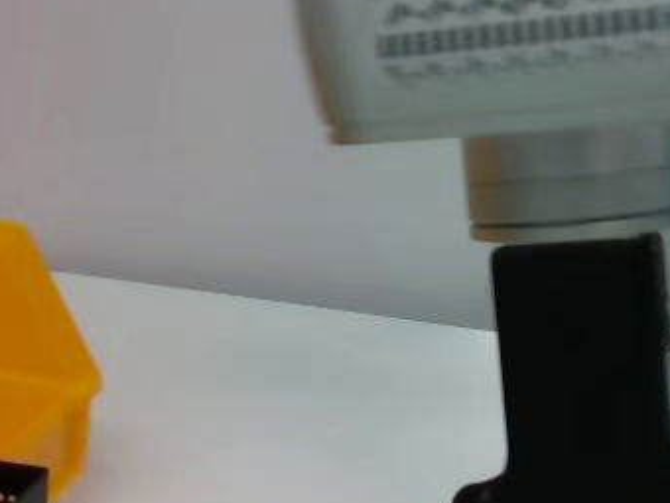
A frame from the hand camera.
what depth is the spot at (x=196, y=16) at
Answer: 81.2 centimeters
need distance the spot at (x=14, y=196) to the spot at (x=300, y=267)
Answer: 20.2 centimeters
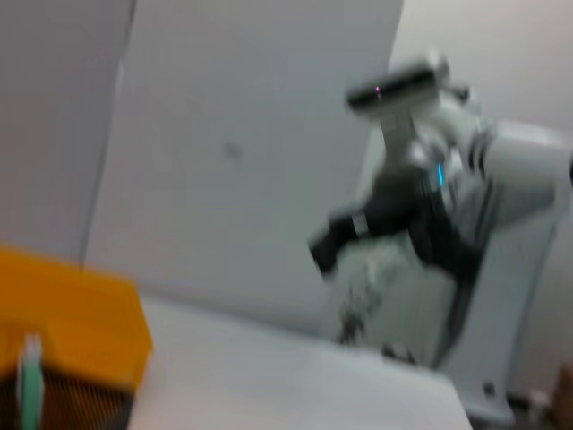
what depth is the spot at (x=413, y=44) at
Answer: 251.0 centimeters
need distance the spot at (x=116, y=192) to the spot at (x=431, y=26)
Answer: 208.2 centimeters
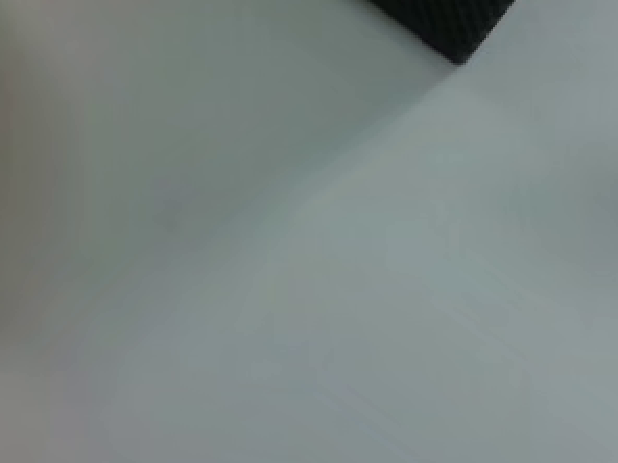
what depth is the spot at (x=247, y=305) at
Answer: 20.0 centimeters
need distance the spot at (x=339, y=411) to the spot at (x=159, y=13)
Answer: 7.1 centimeters
